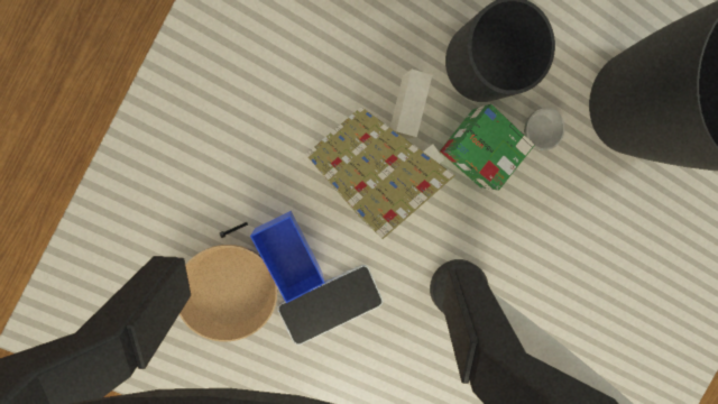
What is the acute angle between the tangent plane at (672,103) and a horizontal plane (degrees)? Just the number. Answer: 87
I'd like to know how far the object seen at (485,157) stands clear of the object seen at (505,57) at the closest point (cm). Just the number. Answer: 1.1
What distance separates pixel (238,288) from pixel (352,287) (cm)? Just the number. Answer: 16.5
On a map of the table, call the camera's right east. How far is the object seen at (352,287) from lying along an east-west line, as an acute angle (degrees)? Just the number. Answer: 23
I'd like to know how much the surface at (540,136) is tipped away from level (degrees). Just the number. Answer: 0
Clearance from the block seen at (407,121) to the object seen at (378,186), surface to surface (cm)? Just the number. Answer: 0.6
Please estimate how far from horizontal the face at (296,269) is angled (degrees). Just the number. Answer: 0
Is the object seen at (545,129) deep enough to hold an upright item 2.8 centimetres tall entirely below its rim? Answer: No.
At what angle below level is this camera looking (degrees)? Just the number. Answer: 79
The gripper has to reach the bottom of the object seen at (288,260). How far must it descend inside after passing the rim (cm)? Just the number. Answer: 5.7
